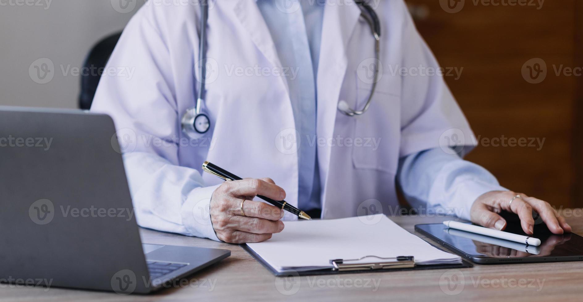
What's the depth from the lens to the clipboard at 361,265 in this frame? 0.869 meters.
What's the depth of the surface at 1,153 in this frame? 0.770 meters.
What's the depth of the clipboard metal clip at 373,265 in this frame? 0.871 meters.
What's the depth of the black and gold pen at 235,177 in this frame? 1.031 meters.
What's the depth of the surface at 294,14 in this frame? 1.358 meters.
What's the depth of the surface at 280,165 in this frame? 1.293 meters.
